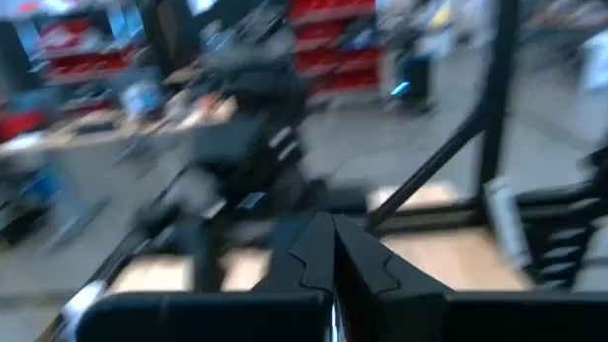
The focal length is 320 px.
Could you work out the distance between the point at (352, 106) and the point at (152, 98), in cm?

Just about 252.8 centimetres.

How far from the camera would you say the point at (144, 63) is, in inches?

The depth is 154.2 inches.

